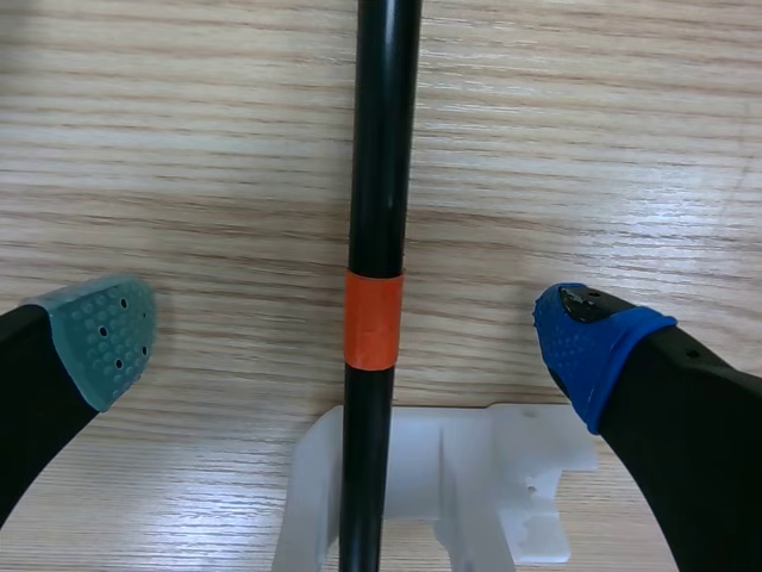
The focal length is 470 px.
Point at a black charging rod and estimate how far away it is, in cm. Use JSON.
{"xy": [381, 167], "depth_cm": 8.9}
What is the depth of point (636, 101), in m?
0.109
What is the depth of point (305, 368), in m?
0.139
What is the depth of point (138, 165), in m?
0.112
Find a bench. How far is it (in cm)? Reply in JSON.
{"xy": [619, 143], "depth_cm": 11.3}
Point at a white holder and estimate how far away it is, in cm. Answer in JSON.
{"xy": [476, 478], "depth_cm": 12.6}
